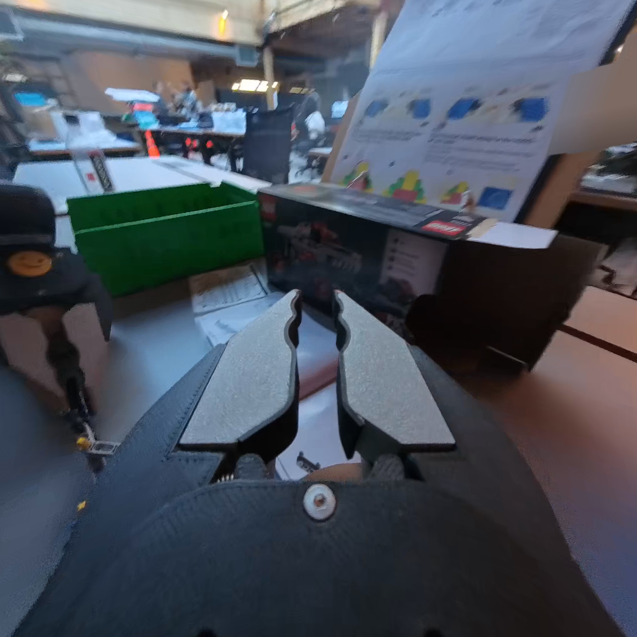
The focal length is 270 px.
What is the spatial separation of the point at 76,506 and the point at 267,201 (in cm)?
34.0

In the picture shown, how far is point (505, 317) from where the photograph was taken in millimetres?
271

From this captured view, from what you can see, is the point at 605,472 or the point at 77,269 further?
the point at 77,269

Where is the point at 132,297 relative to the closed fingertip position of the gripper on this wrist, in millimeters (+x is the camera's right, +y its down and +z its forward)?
(-276, -18, 244)

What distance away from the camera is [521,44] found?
1.014ft

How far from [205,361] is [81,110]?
7098 mm

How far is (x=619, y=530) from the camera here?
0.179m

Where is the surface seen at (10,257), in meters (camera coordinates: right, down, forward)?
(-0.260, -0.051, 0.225)

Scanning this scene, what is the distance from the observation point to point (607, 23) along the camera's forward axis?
268 millimetres

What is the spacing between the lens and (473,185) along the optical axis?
0.329 metres

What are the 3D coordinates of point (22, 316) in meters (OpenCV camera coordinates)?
(-0.245, -0.002, 0.221)

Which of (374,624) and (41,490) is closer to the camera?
(374,624)

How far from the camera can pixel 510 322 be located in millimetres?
272

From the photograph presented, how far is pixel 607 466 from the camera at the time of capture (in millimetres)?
212

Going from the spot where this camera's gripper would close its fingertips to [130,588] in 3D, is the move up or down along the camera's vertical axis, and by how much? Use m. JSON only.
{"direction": "down", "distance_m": 0.054}

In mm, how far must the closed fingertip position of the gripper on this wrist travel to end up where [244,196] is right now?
468

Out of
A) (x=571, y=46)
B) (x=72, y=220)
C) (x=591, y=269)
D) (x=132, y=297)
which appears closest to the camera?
(x=591, y=269)

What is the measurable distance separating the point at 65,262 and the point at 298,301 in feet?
0.864

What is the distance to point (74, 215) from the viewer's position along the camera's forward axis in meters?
0.464

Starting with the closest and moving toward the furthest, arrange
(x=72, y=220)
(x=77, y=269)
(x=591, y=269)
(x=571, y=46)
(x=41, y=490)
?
(x=41, y=490) → (x=591, y=269) → (x=77, y=269) → (x=571, y=46) → (x=72, y=220)

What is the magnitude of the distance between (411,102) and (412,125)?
0.035 m

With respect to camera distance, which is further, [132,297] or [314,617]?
[132,297]

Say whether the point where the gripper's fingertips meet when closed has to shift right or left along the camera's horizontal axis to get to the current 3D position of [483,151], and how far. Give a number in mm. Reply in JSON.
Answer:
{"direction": "right", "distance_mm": 199}

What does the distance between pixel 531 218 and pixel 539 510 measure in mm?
345

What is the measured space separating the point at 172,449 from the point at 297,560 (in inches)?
1.47

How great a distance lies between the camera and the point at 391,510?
0.160 feet

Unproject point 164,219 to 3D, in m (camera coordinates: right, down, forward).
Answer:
(-0.215, -0.138, 0.373)
